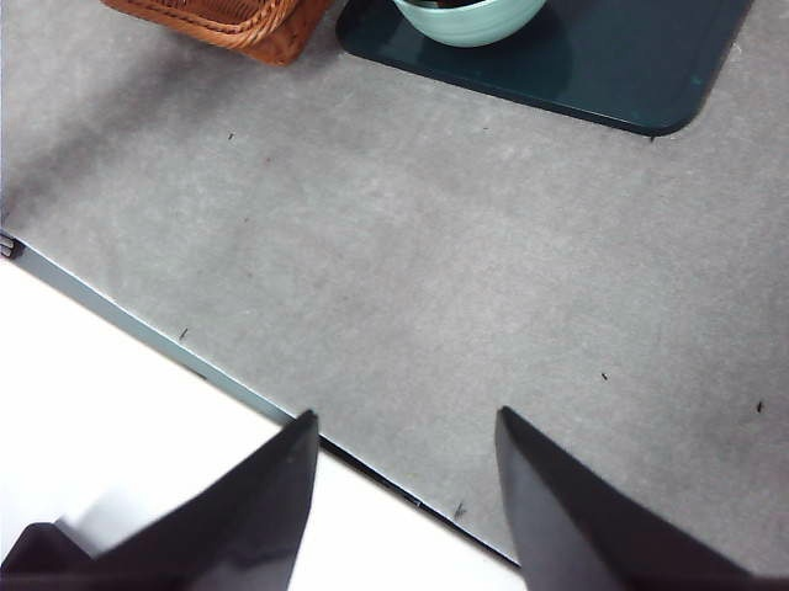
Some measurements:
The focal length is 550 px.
Operator: How far across, left or right, is the bowl at (469, 19) from the jaws?
[A] left by 4 cm
[B] right by 4 cm
Robot: B
Operator: The plate at (617, 63), left of the hand or right of it?
[A] left
[B] right
Robot: B
Operator: wrist cam: the bowl at (469, 19) above or below the jaws' center line, how far
[A] up by 10 cm
[B] down by 10 cm
Robot: A
Operator: Up or down from the gripper's aim in the wrist cam: how far to the plate at (617, 63)?
[A] up by 8 cm
[B] down by 8 cm
Robot: A
Operator: How far ahead, along the approach direction, is the plate at (617, 63) from the gripper fingers?
[A] 28 cm
[B] 16 cm
[C] 5 cm
[D] 9 cm
Robot: A
